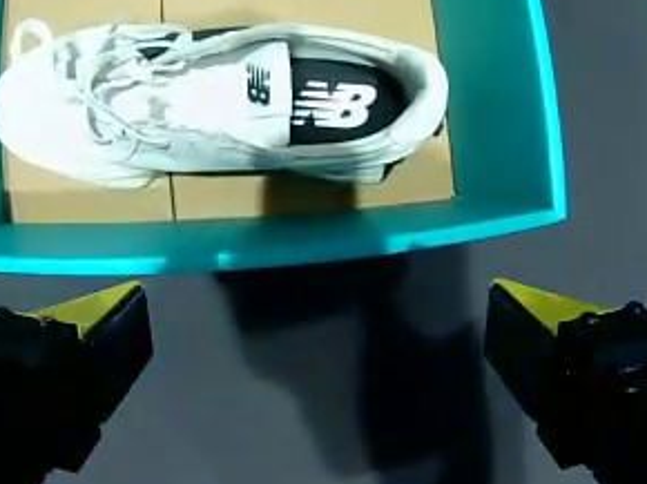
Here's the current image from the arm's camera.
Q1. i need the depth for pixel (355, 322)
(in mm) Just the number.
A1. 368

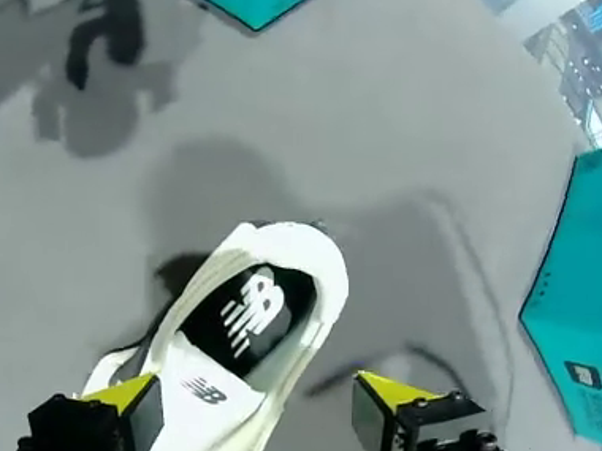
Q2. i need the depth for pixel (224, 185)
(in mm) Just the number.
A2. 260

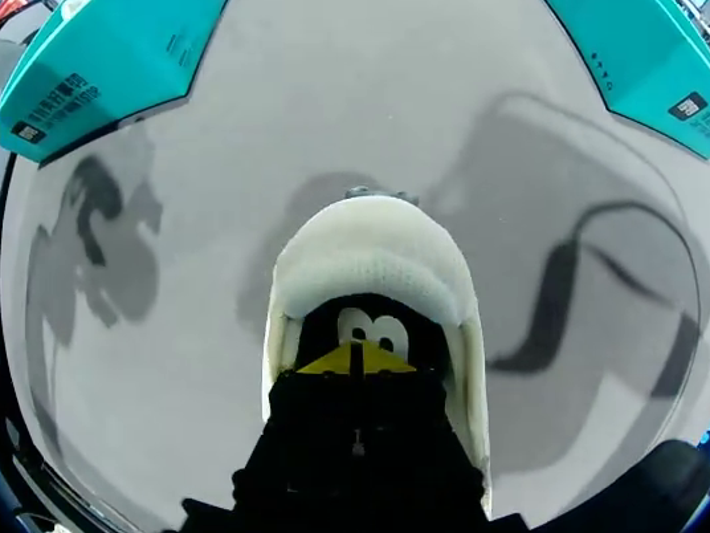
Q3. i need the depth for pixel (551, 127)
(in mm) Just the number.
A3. 165

